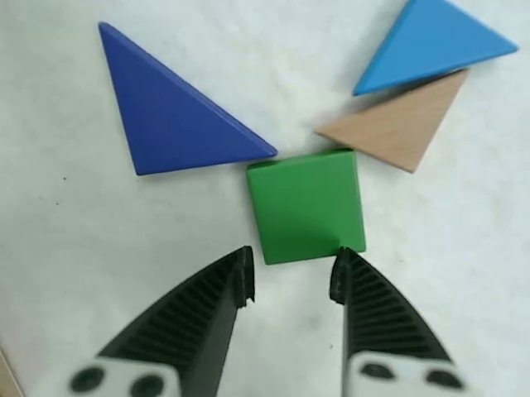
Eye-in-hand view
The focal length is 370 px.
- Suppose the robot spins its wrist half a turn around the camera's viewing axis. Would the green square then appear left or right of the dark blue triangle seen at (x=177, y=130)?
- left
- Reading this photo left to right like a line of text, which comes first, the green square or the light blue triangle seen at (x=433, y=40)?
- the green square
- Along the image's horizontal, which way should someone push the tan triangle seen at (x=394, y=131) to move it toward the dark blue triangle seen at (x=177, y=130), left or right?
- left
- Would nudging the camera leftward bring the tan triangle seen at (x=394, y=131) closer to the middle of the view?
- no
